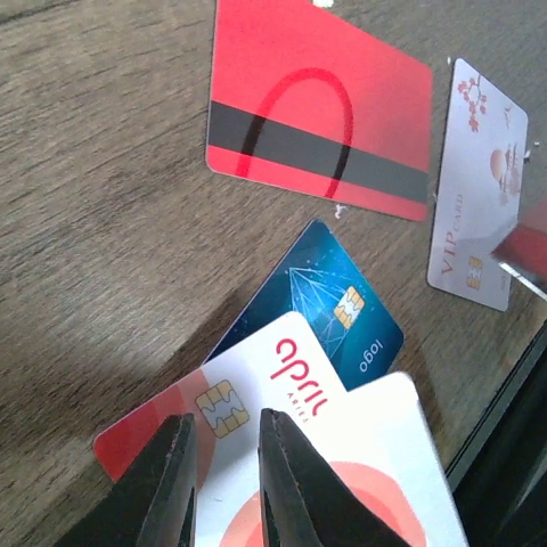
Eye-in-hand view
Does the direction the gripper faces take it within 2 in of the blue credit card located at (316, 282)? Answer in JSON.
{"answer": true}
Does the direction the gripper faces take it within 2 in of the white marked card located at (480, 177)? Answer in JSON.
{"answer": false}
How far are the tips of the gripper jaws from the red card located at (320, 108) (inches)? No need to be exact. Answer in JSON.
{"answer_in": 4}
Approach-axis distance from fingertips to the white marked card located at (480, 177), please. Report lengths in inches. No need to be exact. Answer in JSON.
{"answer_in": 4}
